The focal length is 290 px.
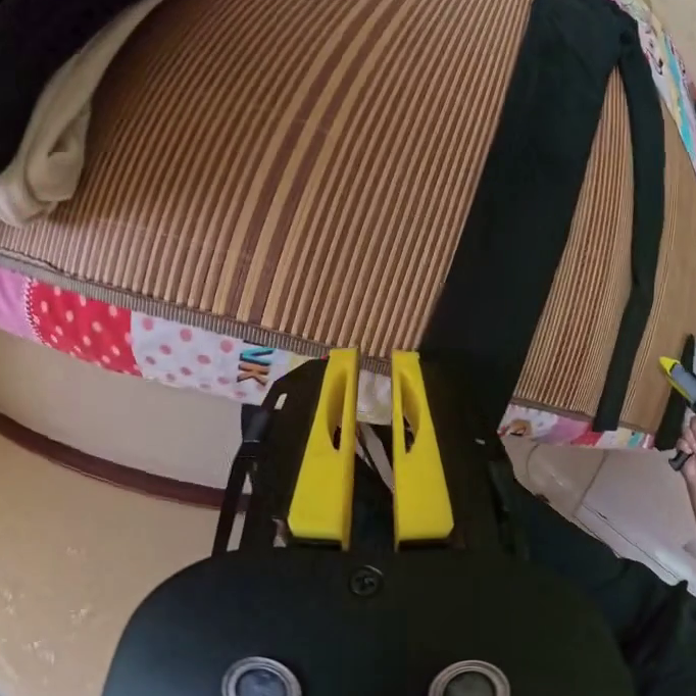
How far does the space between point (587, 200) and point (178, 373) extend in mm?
450

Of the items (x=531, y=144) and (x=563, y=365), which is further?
(x=563, y=365)

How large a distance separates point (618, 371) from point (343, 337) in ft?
1.33

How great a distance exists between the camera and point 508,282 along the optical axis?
232 millimetres

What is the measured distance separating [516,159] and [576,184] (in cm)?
8.8

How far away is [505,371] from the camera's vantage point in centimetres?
25.8

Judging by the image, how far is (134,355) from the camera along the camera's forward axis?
8.42 inches

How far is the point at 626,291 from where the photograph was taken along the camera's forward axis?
27.0cm

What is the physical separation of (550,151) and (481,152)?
89 mm

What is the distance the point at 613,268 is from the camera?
25.4cm

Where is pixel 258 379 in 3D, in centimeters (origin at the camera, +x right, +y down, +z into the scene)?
(-7.6, 2.6, 23.8)

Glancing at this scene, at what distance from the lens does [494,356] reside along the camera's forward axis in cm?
25.2

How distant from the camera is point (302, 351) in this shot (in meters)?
0.23

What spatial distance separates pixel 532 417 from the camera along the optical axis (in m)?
0.30

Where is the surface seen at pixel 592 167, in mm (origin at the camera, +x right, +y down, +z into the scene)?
(267, -209, 209)

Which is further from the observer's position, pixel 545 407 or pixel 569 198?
pixel 545 407

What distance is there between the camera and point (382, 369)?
0.24 meters

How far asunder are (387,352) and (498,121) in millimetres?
233

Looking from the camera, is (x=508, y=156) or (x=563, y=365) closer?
(x=508, y=156)

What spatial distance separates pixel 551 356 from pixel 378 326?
21.6 cm

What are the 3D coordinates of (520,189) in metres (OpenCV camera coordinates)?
(0.153, -0.147, 0.207)
